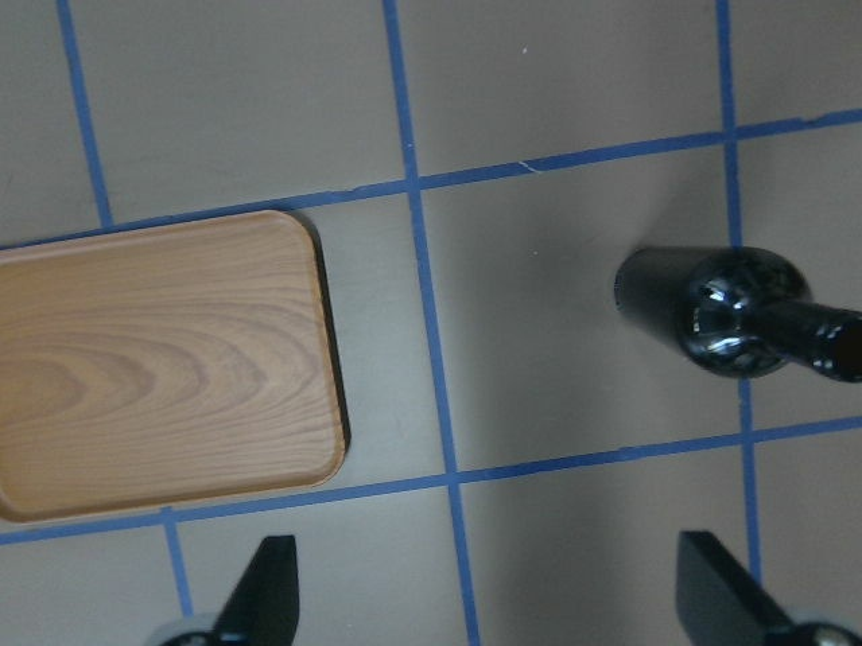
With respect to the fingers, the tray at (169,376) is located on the left.
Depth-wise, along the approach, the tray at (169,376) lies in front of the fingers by 35 cm.
